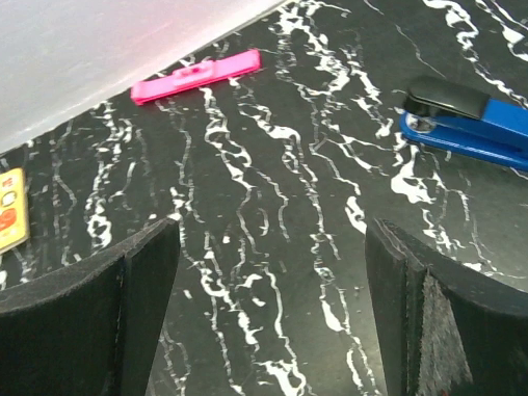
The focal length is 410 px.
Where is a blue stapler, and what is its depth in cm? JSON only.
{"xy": [451, 116], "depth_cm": 32.3}
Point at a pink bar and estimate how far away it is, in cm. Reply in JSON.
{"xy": [208, 72], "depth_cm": 47.4}
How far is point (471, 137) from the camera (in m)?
0.349
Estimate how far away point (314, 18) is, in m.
0.481
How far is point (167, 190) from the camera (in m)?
0.427
